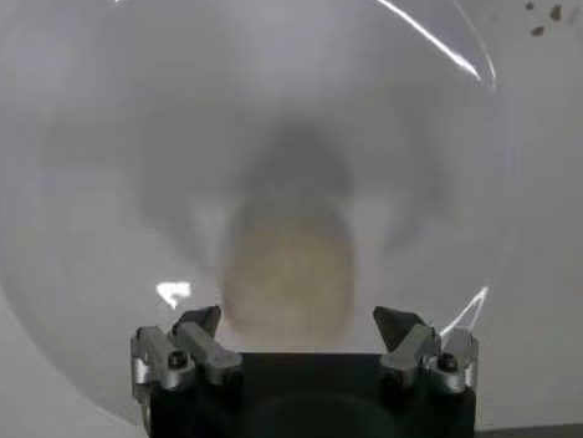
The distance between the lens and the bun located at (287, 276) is 261 millimeters.
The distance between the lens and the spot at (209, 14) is 246 millimeters.
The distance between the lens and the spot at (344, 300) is 266 millimeters.
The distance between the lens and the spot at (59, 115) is 237 millimeters.
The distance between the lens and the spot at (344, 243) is 265 millimeters.
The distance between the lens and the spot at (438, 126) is 268 millimeters.
